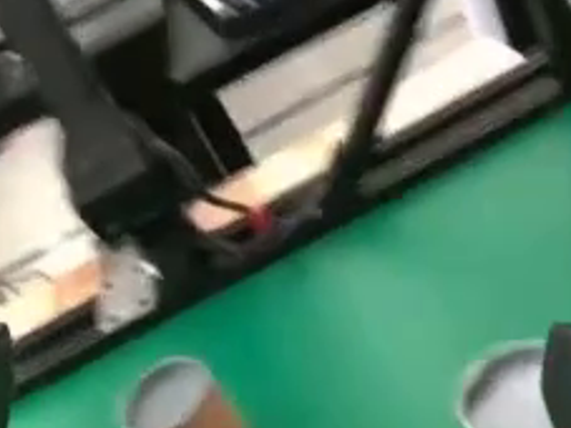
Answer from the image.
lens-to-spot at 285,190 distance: 744 millimetres
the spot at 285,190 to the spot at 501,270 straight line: 243 millimetres
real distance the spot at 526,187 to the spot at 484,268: 87 millimetres
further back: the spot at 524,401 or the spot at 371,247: the spot at 371,247
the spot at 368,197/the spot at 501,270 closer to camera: the spot at 501,270
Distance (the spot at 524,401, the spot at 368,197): 303 millimetres
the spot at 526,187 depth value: 617 millimetres
